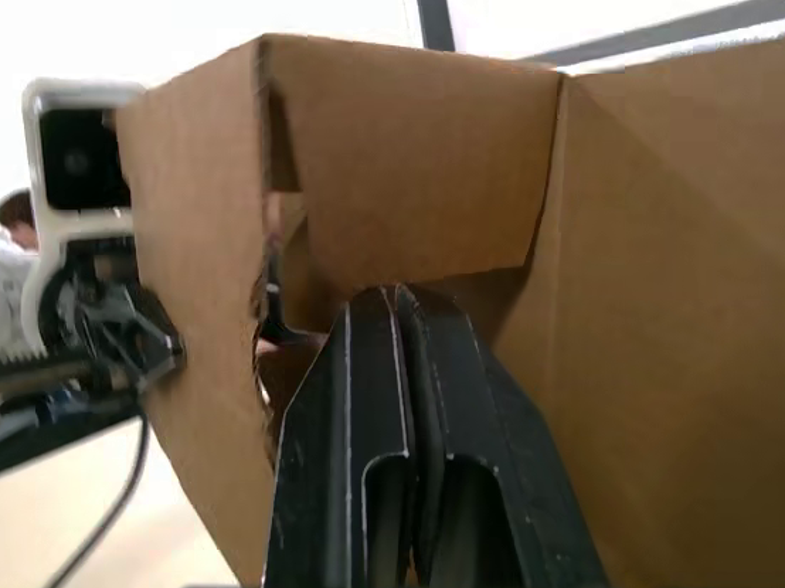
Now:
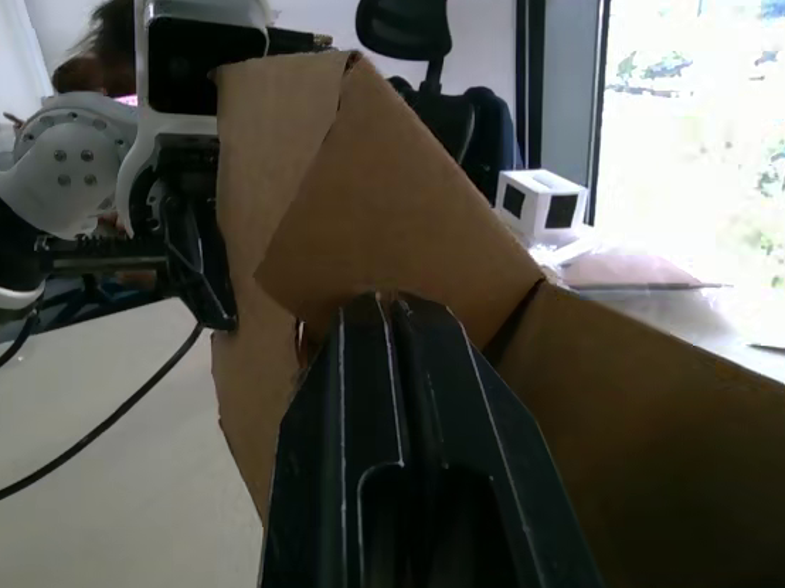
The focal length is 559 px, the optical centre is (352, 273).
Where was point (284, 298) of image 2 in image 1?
moved
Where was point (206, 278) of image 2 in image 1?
moved
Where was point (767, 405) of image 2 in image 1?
on the gripper
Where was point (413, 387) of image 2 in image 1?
on the gripper
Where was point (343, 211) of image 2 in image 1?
moved
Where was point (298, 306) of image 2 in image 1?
moved
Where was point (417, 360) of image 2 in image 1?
on the gripper
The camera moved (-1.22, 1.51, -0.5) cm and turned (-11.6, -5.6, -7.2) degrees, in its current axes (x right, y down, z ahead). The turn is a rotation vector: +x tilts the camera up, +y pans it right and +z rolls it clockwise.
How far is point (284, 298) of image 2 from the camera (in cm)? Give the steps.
Match in image 1: it moved, so can't triangulate
Estimated depth ~ 9.8 cm
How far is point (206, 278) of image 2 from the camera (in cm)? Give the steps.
Match in image 1: it moved, so can't triangulate
Estimated depth ~ 16.4 cm
